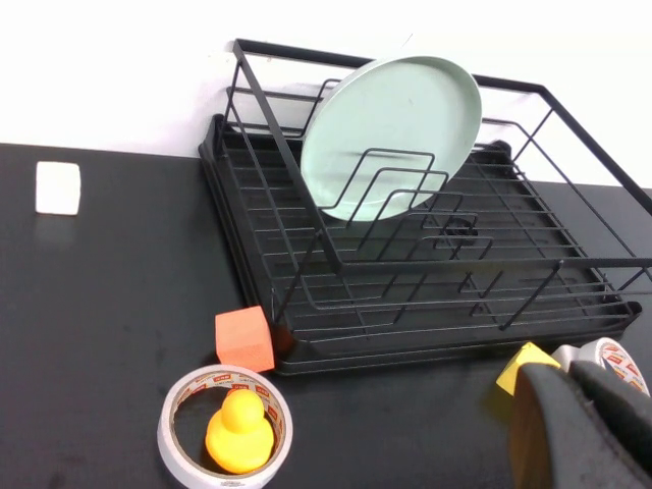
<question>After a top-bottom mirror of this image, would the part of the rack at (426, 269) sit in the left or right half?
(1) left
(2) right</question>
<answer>(2)</answer>
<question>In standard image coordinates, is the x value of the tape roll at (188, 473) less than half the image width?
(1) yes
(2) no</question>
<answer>(1)</answer>
